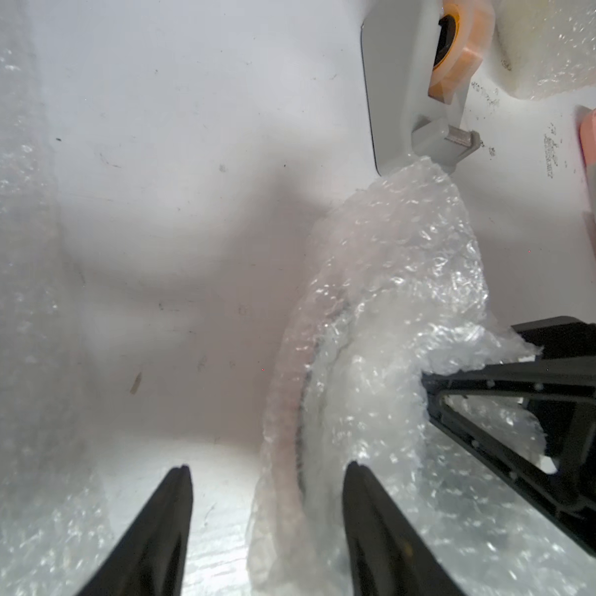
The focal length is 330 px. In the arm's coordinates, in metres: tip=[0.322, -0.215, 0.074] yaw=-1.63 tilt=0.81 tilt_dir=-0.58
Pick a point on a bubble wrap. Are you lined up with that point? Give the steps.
Bubble wrap: pixel (571, 44)
Where the gripper would land, going straight down: (202, 441)
Gap right in the image ≈ 0.257 m
Gap up in the image ≈ 0.255 m
Image right, in the arm's axes = (cos(yaw), sin(yaw)) = (cos(-1.63), sin(-1.63)) = (-0.059, -0.998)
Image up, in the arm's axes = (-sin(yaw), cos(yaw)) = (0.998, -0.059)
Move = gap right × image right + gap up × image up = 0.257 × (-0.059, -0.998) + 0.255 × (0.998, -0.059) = (0.239, -0.272) m
Goal = tip + move = (0.322, -0.215) + (0.239, -0.272) = (0.561, -0.487) m
Length of the move = √(0.239² + (-0.272)²) = 0.362 m
Lined up (within 0.02 m)? 0.362 ≥ 0.02, so no
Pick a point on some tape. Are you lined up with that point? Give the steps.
Tape: pixel (472, 34)
Where the gripper would land, going straight down: (202, 441)
Gap right in the image ≈ 0.125 m
Gap up in the image ≈ 0.200 m
Image right, in the arm's axes = (cos(yaw), sin(yaw)) = (cos(-1.63), sin(-1.63)) = (-0.059, -0.998)
Image up, in the arm's axes = (-sin(yaw), cos(yaw)) = (0.998, -0.059)
Move = gap right × image right + gap up × image up = 0.125 × (-0.059, -0.998) + 0.200 × (0.998, -0.059) = (0.192, -0.137) m
Goal = tip + move = (0.322, -0.215) + (0.192, -0.137) = (0.514, -0.352) m
Length of the move = √(0.192² + (-0.137)²) = 0.236 m
Lined up (within 0.02 m)? 0.236 ≥ 0.02, so no
